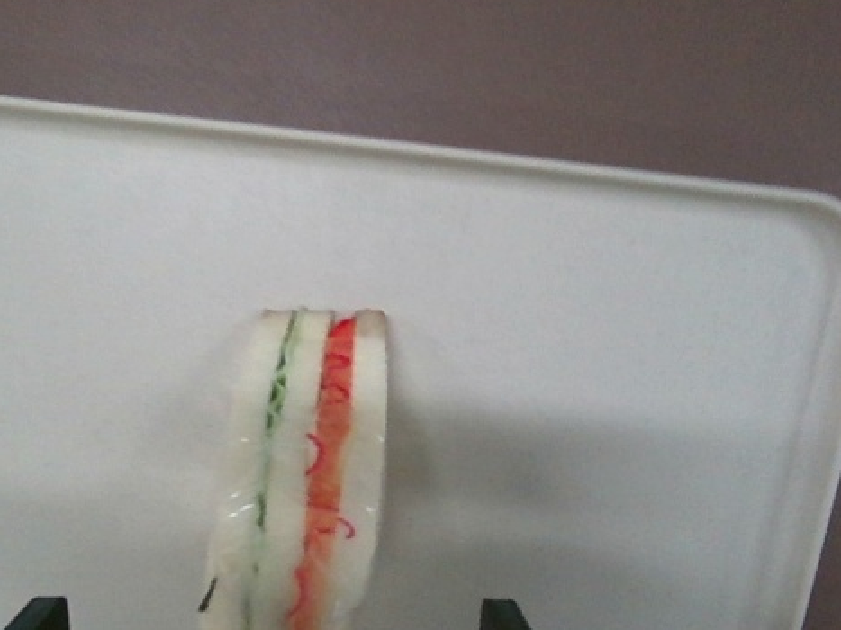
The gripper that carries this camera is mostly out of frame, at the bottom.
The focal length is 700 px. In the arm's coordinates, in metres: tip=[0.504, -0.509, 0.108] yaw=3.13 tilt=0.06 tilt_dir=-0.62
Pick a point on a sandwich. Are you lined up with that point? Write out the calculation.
Sandwich: pixel (298, 531)
Spot straight below the gripper: (296, 547)
Offset right in the image ≈ 0.001 m
Offset up in the image ≈ 0.003 m
Image right, in the arm's axes = (cos(yaw), sin(yaw)) = (cos(3.13), sin(3.13)) = (-1.000, 0.012)
Image up, in the arm's axes = (-sin(yaw), cos(yaw)) = (-0.012, -1.000)
Move = offset right × image right + offset up × image up = 0.001 × (-1.000, 0.012) + 0.003 × (-0.012, -1.000) = (-0.001, -0.003) m
Goal = tip + move = (0.504, -0.509) + (-0.001, -0.003) = (0.503, -0.512) m
Length of the move = √((-0.001)² + (-0.003)²) = 0.003 m
Lined up (within 0.02 m)? 0.003 < 0.02, so yes
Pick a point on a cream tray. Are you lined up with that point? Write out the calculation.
Cream tray: pixel (4, 323)
Spot straight below the gripper: (296, 547)
Offset right in the image ≈ -0.118 m
Offset up in the image ≈ 0.064 m
Image right, in the arm's axes = (cos(yaw), sin(yaw)) = (cos(3.13), sin(3.13)) = (-1.000, 0.012)
Image up, in the arm's axes = (-sin(yaw), cos(yaw)) = (-0.012, -1.000)
Move = offset right × image right + offset up × image up = -0.118 × (-1.000, 0.012) + 0.064 × (-0.012, -1.000) = (0.117, -0.065) m
Goal = tip + move = (0.504, -0.509) + (0.117, -0.065) = (0.621, -0.574) m
Length of the move = √(0.117² + (-0.065)²) = 0.134 m
Lined up (within 0.02 m)? 0.134 ≥ 0.02, so no
